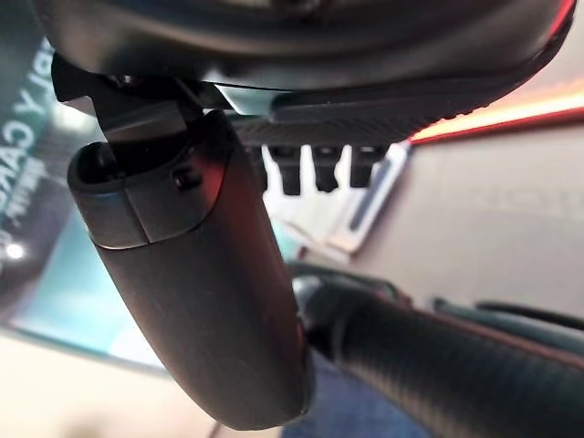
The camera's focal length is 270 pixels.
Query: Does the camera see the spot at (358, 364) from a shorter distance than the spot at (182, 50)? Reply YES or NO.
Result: NO.
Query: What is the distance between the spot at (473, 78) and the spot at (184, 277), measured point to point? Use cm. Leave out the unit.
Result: 7.8
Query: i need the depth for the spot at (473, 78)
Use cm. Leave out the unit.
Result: 6.1
